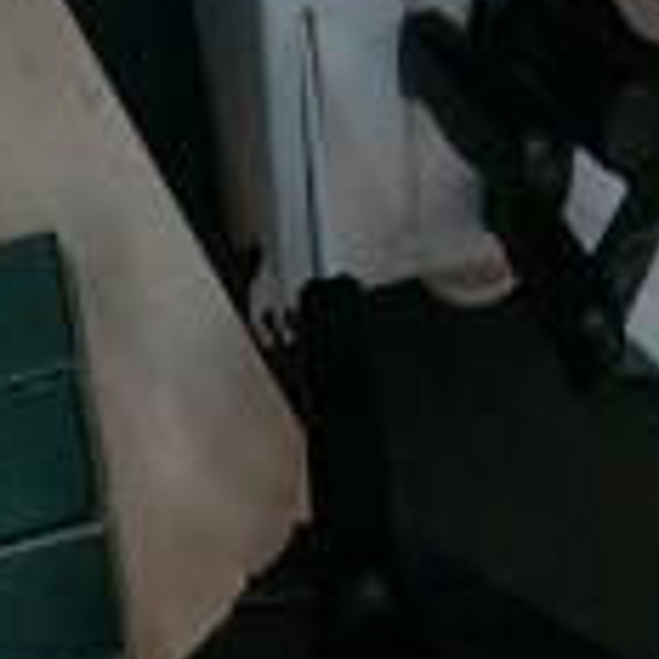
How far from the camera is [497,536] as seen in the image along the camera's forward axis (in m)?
0.332

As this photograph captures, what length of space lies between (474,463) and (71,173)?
17.9 cm

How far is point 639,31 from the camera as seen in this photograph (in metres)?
0.339

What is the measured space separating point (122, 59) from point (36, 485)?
0.171 meters

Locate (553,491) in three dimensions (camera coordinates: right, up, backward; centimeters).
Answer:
(8.5, -4.7, -33.6)

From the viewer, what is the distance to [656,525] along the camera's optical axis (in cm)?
34.2

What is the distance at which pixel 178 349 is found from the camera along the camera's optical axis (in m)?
0.211

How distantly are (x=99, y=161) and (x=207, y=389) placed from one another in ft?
0.154

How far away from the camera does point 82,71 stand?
0.211 metres

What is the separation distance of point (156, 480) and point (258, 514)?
0.025m

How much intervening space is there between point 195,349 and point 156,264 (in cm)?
1.8

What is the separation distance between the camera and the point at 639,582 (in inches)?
13.41

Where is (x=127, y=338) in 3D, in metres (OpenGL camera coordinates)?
(-0.047, -0.002, -0.210)

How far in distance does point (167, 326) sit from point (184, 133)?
0.389 ft

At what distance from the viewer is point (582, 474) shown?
0.338 metres

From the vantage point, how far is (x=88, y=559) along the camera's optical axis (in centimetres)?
17.2

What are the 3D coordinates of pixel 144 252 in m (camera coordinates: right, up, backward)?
(-0.043, 0.013, -0.211)

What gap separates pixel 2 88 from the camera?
208mm
